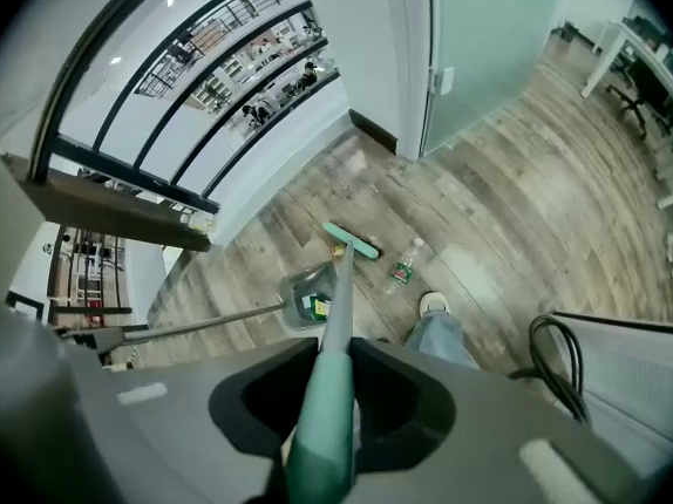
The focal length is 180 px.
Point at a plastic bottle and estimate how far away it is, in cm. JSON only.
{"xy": [405, 267], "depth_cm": 62.1}
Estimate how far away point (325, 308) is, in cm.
73.7
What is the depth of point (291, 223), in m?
0.861
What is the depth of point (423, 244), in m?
0.674
